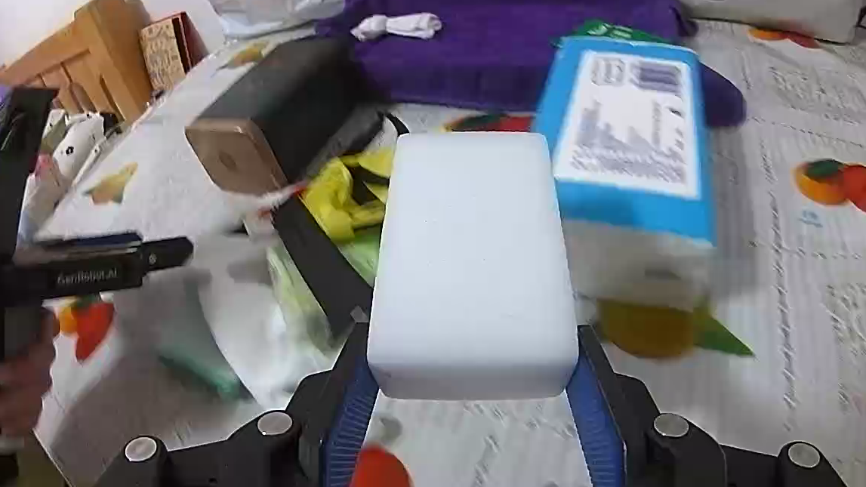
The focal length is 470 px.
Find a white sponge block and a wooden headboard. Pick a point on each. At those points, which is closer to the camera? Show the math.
White sponge block: at (473, 315), depth ≈ 10.6 cm
Wooden headboard: at (92, 63), depth ≈ 82.4 cm
Comparison: 10.6 < 82.4
Closer to the camera: white sponge block
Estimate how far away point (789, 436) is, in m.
0.147
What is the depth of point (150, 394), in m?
0.207
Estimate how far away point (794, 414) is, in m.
0.153
